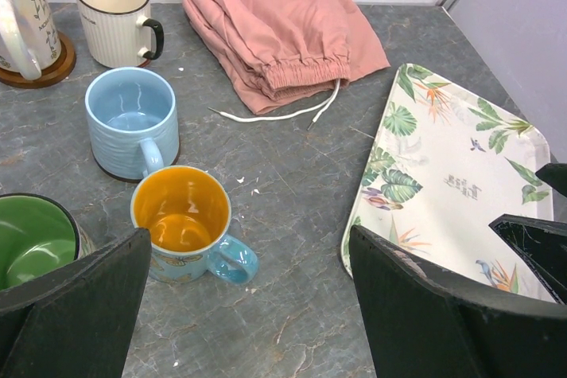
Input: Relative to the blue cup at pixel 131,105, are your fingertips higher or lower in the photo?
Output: The fingertips are lower in the photo.
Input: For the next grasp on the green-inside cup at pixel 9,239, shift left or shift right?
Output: Left.
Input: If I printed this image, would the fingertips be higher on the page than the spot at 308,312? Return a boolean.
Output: True.
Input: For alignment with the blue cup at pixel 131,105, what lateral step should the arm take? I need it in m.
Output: Probably 0.138 meters to the left.
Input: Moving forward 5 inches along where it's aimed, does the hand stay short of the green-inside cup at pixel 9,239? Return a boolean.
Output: False
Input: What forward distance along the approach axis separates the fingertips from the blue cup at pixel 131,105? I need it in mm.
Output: Estimated 254 millimeters.
